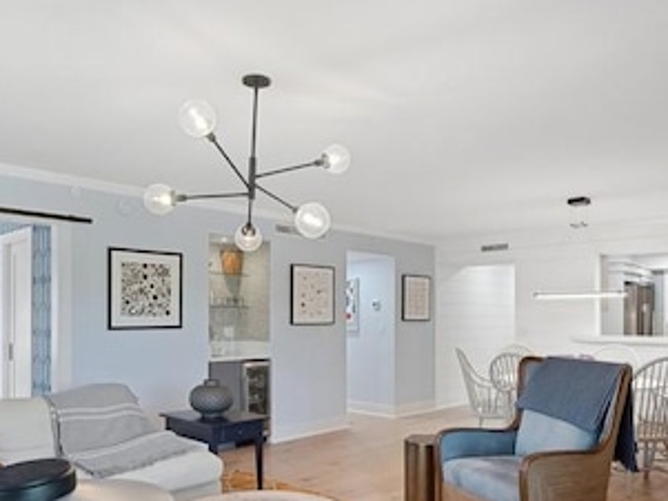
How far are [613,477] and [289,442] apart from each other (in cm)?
293

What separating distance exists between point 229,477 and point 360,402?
3.31 m

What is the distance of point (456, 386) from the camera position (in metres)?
7.93

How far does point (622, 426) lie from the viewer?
2.97 m

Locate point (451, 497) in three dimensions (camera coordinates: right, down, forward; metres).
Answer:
(0.64, 1.34, 3.02)

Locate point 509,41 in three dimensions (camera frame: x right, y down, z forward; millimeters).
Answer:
(674, -786, 2372)

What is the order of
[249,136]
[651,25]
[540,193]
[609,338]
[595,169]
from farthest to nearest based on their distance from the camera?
[609,338]
[540,193]
[595,169]
[249,136]
[651,25]

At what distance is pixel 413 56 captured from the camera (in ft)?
8.21

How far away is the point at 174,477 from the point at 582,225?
16.9ft

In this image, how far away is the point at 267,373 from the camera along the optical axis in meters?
5.76

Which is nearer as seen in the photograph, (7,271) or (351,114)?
(351,114)

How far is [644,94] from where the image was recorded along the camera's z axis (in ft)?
9.47

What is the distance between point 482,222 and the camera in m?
6.57

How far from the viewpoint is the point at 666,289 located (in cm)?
637

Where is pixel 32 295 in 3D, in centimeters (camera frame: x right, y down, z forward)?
(-245, 39, 475)

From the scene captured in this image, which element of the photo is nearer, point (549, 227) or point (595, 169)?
point (595, 169)

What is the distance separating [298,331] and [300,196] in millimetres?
1597

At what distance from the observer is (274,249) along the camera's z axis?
231 inches

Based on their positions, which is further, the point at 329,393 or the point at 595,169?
the point at 329,393

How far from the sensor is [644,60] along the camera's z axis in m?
2.54

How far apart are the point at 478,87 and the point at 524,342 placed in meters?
4.71

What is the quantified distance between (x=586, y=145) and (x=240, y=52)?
229cm

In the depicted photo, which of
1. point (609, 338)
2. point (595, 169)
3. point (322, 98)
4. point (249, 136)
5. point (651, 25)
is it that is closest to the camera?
point (651, 25)
